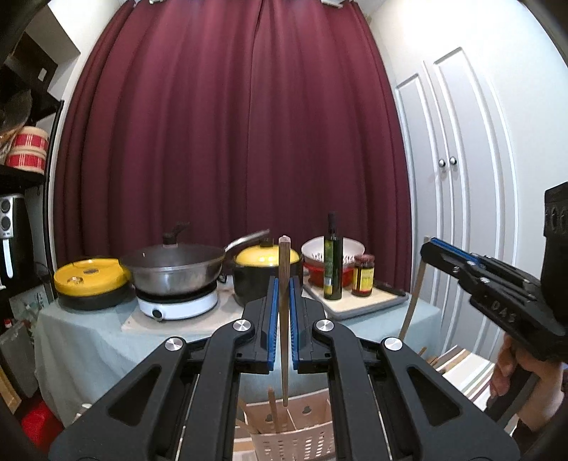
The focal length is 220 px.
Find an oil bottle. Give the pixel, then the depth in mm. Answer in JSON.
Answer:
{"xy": [333, 255], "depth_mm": 621}

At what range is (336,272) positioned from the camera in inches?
24.63

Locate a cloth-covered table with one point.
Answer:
(89, 330)

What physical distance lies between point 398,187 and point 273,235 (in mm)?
622

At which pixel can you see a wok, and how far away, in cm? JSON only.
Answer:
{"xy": [174, 270], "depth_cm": 45.5}

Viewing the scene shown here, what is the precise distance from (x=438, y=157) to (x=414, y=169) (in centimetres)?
18.6

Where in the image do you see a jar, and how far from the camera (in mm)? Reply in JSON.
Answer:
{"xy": [363, 275], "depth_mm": 626}

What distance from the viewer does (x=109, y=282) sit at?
0.453m

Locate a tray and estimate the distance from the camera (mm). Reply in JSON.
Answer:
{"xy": [369, 305], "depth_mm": 576}

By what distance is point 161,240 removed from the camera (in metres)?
0.858

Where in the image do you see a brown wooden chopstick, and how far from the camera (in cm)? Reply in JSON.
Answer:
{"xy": [284, 255], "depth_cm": 11.1}

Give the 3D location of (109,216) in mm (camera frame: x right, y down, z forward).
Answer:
(-806, -60, 768)

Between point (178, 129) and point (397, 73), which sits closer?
point (178, 129)

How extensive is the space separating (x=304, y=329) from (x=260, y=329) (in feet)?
0.057

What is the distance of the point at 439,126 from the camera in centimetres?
75.9

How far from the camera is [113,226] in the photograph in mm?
771

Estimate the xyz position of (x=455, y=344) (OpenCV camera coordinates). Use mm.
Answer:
(810, 548, 683)

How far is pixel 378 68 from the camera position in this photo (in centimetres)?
87.1

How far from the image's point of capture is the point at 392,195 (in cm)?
90.0

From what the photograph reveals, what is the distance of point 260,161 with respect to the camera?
2.971 ft

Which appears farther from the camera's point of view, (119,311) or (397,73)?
(397,73)

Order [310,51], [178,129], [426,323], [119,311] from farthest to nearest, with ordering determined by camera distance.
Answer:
[310,51]
[178,129]
[426,323]
[119,311]

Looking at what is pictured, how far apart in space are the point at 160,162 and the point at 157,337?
736 mm
